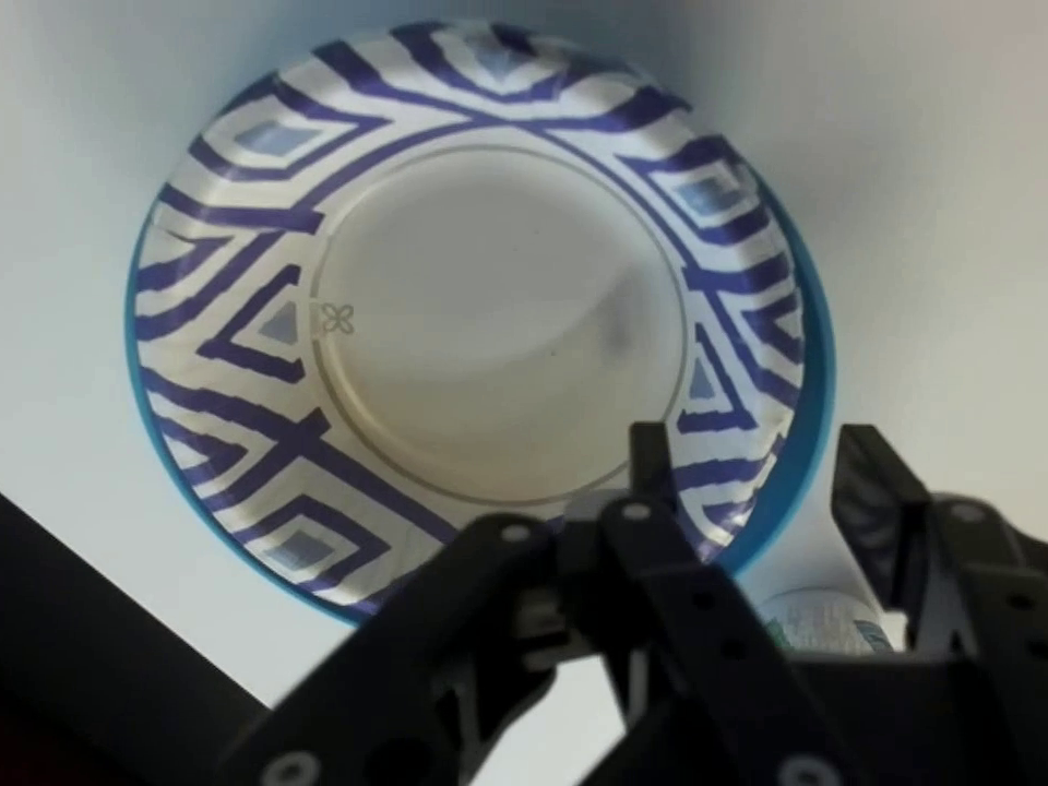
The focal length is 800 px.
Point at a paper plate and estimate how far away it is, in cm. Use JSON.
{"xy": [464, 276], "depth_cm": 21.2}
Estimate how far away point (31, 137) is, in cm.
23.3
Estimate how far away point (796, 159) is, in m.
0.233
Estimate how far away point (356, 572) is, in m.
0.210
